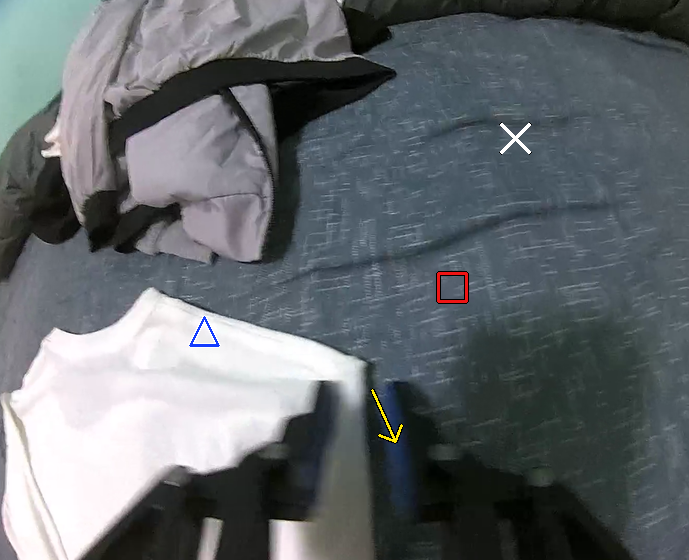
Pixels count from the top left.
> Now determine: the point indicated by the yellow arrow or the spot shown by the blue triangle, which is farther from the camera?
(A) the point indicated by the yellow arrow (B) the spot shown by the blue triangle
B
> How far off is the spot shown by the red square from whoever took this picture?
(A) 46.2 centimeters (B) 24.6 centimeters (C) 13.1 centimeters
C
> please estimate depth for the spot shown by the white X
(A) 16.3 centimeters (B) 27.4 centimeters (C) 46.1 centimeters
A
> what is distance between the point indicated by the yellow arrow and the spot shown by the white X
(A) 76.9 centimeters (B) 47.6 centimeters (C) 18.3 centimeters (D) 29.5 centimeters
C
